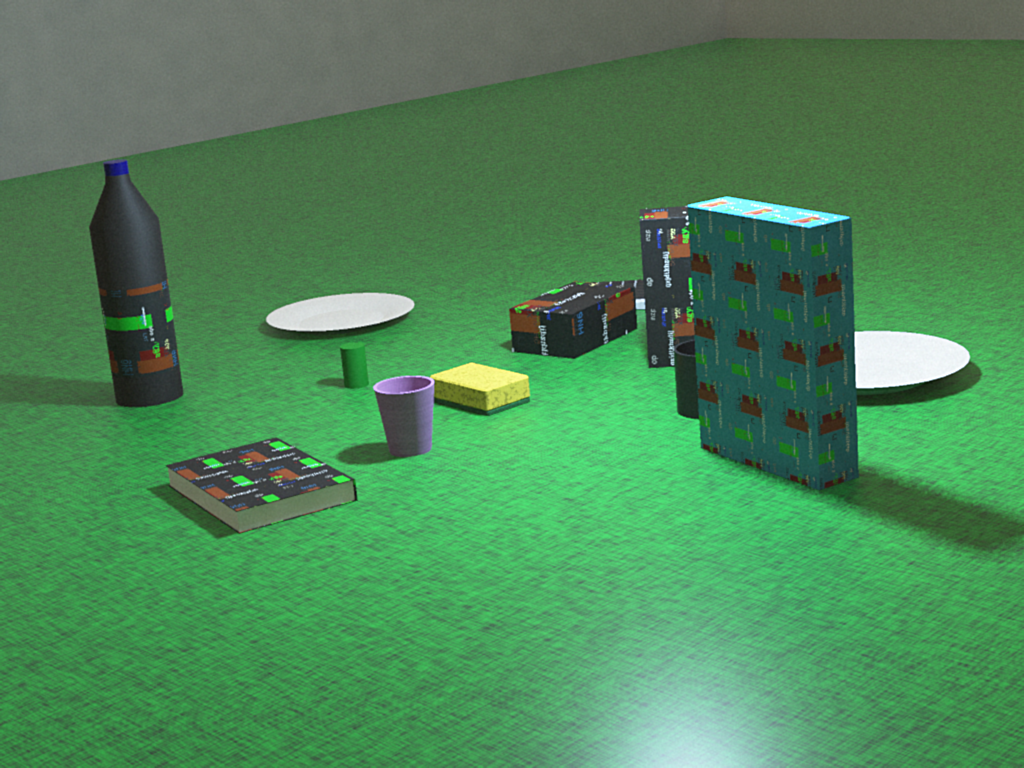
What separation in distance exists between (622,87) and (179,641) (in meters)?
3.736

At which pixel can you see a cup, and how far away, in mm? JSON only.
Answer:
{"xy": [406, 414], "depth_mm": 1923}

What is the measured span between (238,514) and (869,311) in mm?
1022

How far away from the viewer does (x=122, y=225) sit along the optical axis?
7.100ft

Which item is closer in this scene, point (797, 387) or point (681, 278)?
point (797, 387)

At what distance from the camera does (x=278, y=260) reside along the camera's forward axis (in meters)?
3.053

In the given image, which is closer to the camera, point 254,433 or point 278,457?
point 278,457

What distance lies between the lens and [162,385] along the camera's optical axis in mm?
2229

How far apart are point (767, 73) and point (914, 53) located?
0.509m

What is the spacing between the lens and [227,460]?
1.907 meters

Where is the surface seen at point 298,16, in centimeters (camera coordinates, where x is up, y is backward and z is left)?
(102.4, -483.3, 59.5)

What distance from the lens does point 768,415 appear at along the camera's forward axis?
5.827 feet

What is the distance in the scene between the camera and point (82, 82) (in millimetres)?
4391

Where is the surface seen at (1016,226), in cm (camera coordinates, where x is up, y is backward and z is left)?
(25.6, -282.2, -82.1)

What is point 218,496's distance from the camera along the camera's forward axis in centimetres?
179.4

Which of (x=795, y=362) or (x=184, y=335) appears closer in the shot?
(x=795, y=362)

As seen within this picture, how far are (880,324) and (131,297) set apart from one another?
98.1 centimetres

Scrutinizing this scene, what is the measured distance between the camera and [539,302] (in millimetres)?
2334
